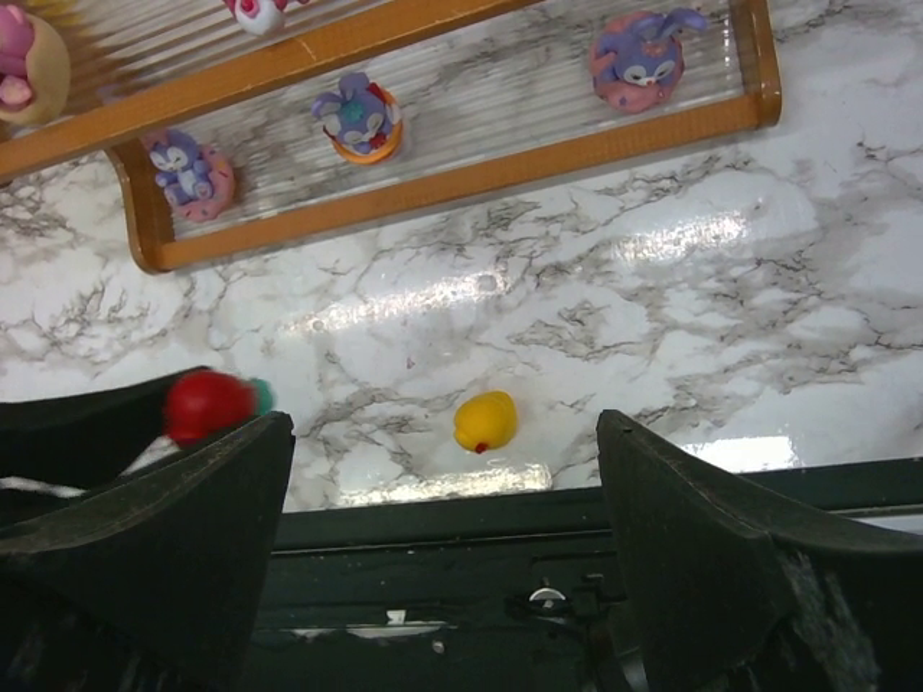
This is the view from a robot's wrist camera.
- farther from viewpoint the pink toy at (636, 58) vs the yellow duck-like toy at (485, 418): yellow duck-like toy
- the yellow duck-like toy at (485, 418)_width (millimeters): 44
